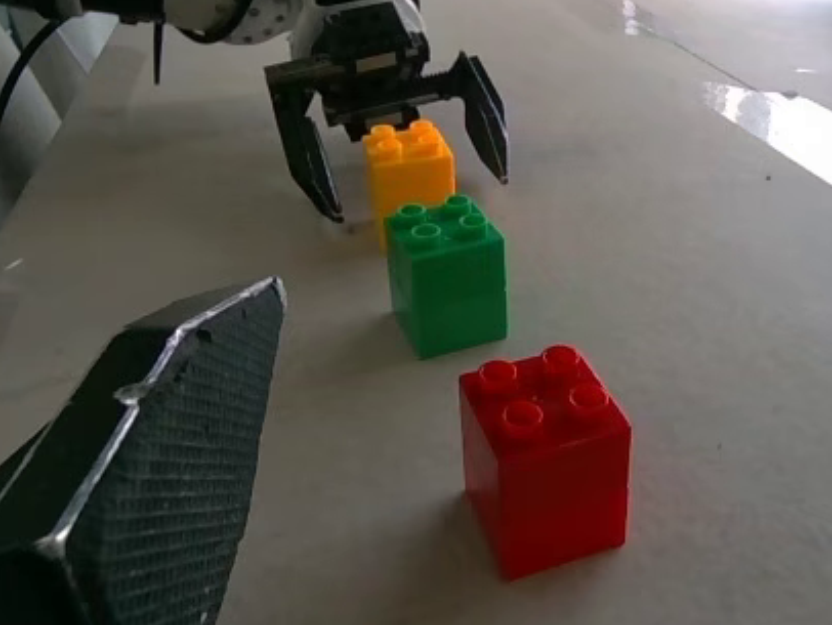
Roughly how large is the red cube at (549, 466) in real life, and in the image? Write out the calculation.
Real span ≈ 4.8 cm
Endpoints: (516, 359), (579, 559)
Span in the image = √((579 - 516)² + (559 - 359)²) = 210 px
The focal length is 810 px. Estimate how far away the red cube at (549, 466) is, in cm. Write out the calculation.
Depth = focal length · real span / span in the image = 810 · 4.8 / 210 = 18.5 cm
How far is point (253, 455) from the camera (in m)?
0.09
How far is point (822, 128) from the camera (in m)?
0.40
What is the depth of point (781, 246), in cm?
30.4
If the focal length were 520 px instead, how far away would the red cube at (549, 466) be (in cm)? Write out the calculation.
Depth = focal length · real span / span in the image = 520 · 4.8 / 210 = 11.9 cm
